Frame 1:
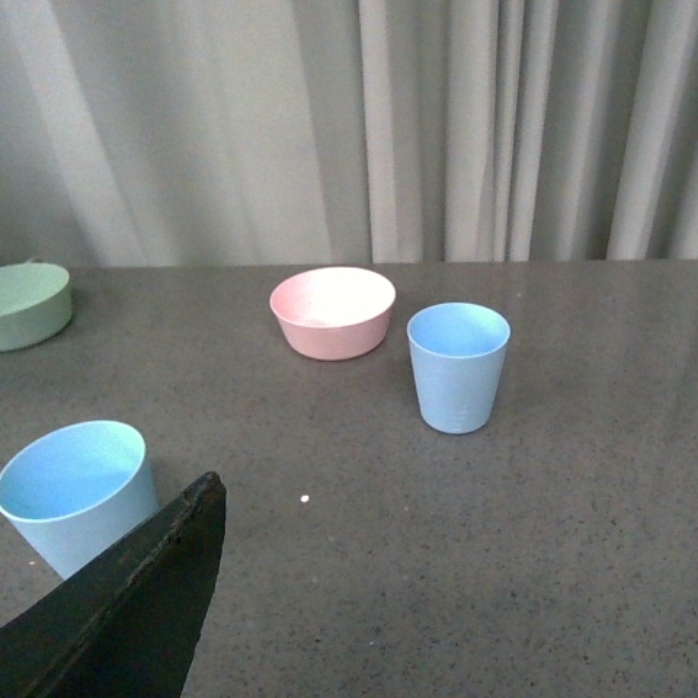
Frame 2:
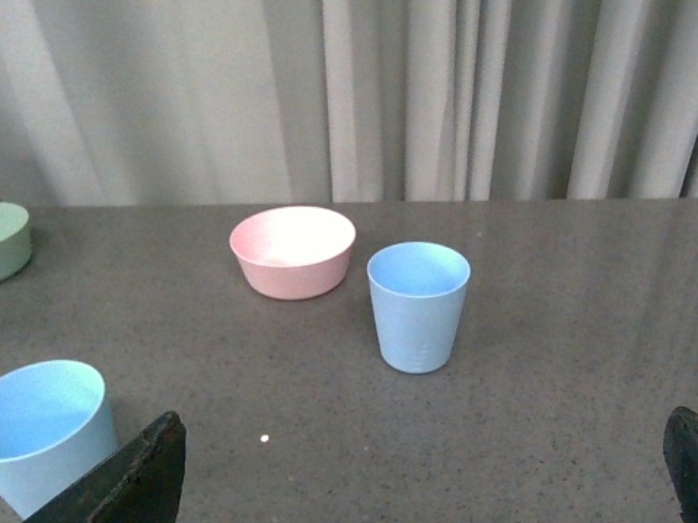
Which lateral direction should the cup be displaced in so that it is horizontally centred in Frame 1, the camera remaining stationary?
Right.

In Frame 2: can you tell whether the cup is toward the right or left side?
Left.

